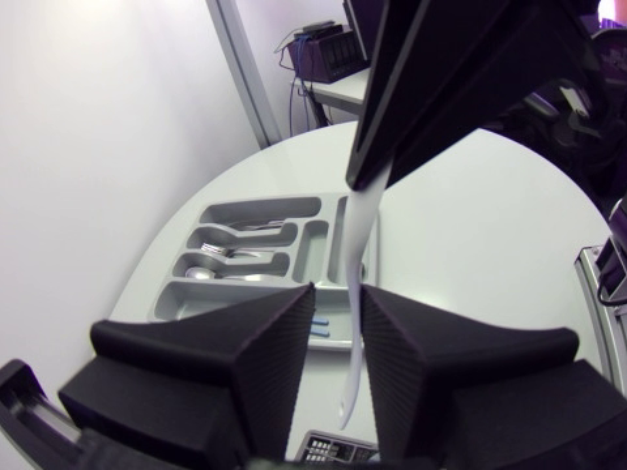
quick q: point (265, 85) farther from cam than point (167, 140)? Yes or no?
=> Yes
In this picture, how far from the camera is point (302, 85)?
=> 117.1 centimetres
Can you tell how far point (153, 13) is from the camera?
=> 59.3 centimetres
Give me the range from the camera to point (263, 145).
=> 86.2 centimetres
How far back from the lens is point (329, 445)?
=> 19.0 centimetres
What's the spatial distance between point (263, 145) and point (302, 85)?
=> 49.8 centimetres
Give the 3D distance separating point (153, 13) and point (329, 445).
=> 102.4 centimetres
